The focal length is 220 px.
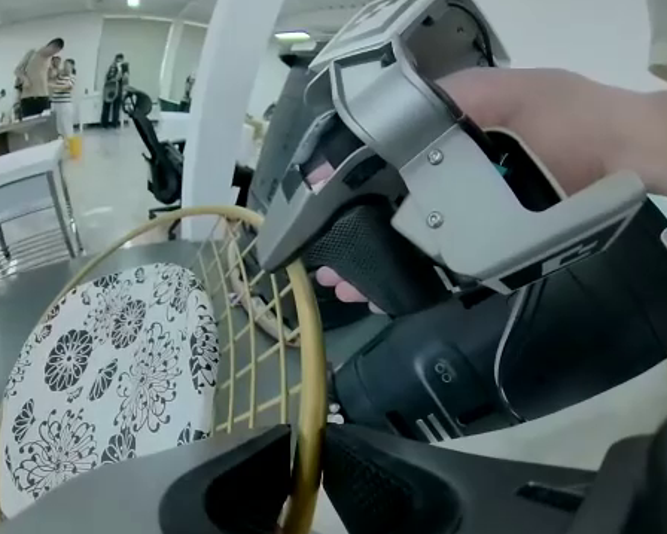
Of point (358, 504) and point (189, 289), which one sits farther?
point (189, 289)

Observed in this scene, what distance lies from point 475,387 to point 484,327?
13.5 centimetres

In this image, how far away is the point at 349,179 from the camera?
12.7 cm

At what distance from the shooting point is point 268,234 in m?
0.15

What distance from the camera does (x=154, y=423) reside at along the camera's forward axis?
0.16 meters

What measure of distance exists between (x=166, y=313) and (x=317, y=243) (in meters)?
0.25

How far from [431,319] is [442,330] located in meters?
0.04

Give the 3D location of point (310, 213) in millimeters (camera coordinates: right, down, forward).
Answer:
(-13, -32, 134)

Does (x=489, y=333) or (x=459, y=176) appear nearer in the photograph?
(x=459, y=176)

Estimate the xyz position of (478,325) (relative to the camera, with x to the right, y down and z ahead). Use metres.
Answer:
(0.295, 0.106, 0.409)

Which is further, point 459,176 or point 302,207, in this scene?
point 302,207

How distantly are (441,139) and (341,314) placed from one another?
1.04 m

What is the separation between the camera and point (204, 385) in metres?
0.18

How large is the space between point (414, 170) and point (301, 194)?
0.06 meters

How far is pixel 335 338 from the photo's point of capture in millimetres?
1113

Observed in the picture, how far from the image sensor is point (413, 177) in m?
0.11

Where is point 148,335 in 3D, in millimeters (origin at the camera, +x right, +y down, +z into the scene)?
(-255, 86, 239)

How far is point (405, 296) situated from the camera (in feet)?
0.44

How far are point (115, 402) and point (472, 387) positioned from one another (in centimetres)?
64.3

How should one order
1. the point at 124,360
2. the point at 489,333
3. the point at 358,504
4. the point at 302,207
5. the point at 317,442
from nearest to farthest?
the point at 358,504 → the point at 317,442 → the point at 302,207 → the point at 124,360 → the point at 489,333

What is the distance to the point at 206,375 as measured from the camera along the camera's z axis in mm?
191

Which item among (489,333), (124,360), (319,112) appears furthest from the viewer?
(319,112)

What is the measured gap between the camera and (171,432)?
0.500ft
